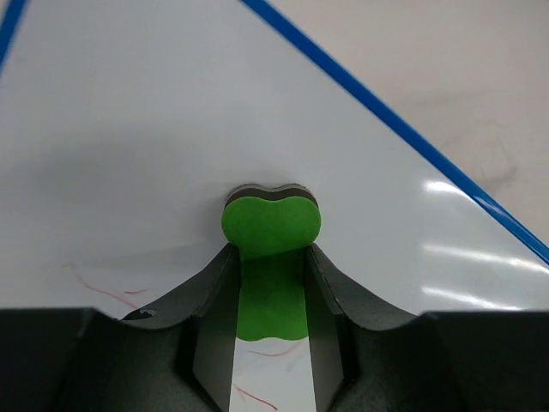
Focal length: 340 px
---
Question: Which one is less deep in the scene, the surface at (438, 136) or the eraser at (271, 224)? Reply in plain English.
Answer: I'd say the eraser at (271, 224).

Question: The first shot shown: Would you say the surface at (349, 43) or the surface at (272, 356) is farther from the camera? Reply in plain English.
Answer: My answer is the surface at (349, 43).

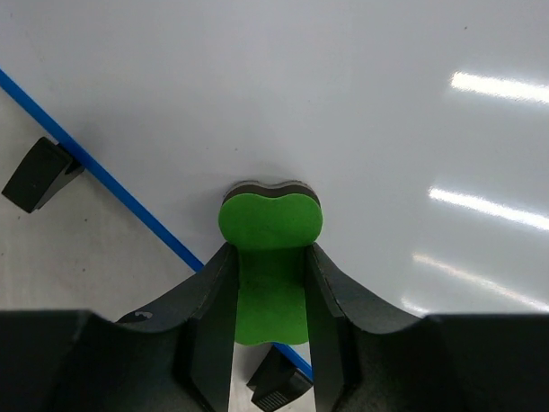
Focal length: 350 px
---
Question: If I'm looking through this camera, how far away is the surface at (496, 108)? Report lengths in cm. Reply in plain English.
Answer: I'd say 12.3 centimetres.

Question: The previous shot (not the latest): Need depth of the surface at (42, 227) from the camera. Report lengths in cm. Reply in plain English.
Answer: Close to 15.3 centimetres.

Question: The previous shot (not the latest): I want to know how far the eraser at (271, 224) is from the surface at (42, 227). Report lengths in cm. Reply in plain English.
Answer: Roughly 10.7 centimetres in a straight line.

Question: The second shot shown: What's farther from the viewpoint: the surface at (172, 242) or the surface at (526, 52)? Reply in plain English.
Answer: That's the surface at (172, 242).

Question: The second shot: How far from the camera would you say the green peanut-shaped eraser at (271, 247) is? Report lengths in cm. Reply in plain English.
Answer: It's 13.2 centimetres away.

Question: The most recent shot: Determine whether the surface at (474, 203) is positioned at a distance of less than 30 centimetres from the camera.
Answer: Yes.

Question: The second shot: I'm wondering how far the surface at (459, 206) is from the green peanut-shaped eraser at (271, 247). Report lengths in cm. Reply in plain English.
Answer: Just about 7.6 centimetres.

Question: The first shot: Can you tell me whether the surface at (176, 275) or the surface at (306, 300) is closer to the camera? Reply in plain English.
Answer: The surface at (306, 300), I think.

